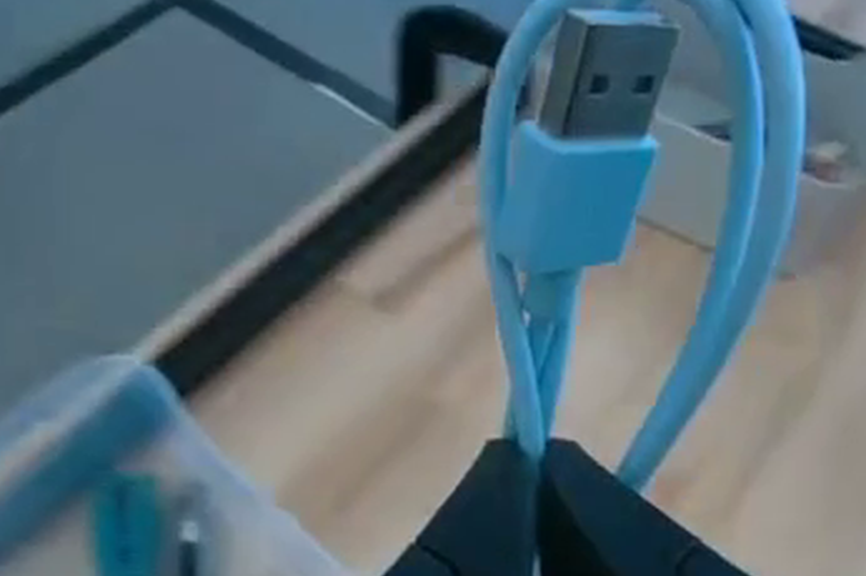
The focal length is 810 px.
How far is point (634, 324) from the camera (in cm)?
44.6
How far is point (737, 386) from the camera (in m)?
0.43
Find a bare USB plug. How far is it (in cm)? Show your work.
Location: (614, 43)
Endpoints: (593, 137), (623, 10)
Apparent size = √((623 − 593)² + (137 − 10)²) = 130 px
True size ≈ 1.3 cm
Distance from the camera = focal length × true size ÷ apparent size = 810 × 1.3 ÷ 130 = 8.1 cm
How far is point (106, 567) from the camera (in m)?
0.35
